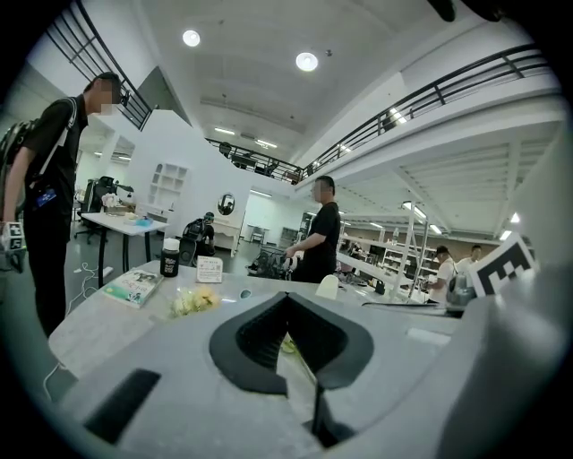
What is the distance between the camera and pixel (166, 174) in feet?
About 8.8 ft

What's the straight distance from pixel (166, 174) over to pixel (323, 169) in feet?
About 13.6 ft

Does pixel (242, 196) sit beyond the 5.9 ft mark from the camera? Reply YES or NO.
YES

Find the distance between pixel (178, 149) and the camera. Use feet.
About 9.1 ft

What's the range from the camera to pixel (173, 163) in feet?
About 9.0 ft

